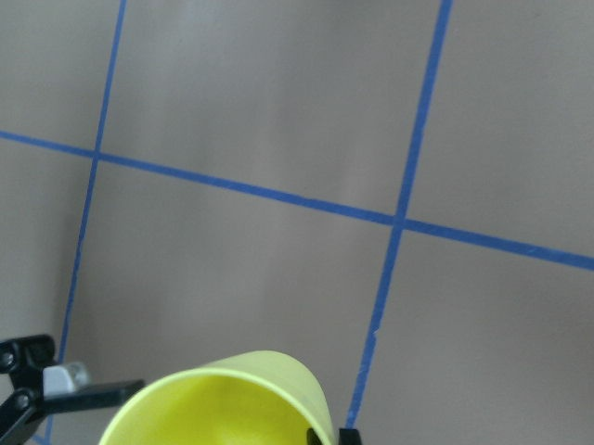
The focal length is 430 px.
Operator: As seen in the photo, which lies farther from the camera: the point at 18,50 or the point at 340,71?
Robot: the point at 18,50
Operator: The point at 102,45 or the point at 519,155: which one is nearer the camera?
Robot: the point at 519,155
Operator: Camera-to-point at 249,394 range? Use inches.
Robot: 7.5 inches
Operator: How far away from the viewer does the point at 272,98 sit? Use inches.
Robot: 17.7 inches
